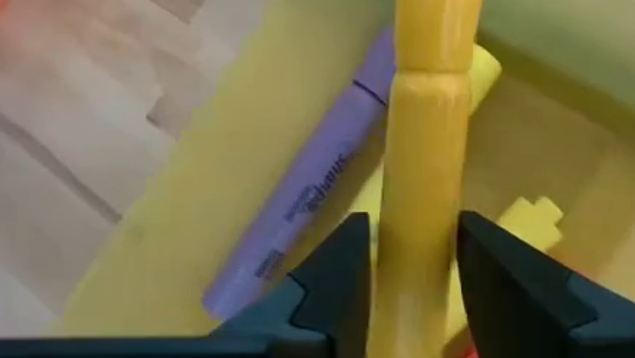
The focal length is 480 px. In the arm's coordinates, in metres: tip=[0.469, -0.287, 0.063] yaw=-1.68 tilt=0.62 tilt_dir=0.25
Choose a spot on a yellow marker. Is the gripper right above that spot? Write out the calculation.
Yellow marker: pixel (432, 101)
Spot straight below the gripper: (423, 236)
Error right in the image: about 0.006 m
Error up in the image: about 0.025 m
Image right, in the arm's axes = (cos(yaw), sin(yaw)) = (cos(-1.68), sin(-1.68)) = (-0.109, -0.994)
Image up, in the arm's axes = (-sin(yaw), cos(yaw)) = (0.994, -0.109)
Move = error right * image right + error up * image up = 0.006 * (-0.109, -0.994) + 0.025 * (0.994, -0.109) = (0.024, -0.009) m
Goal = tip + move = (0.469, -0.287) + (0.024, -0.009) = (0.493, -0.296) m
Length of the move = sqrt(0.024^2 + (-0.009)^2) = 0.026 m
Lined up (within 0.02 m)? 0.026 >= 0.02, so no
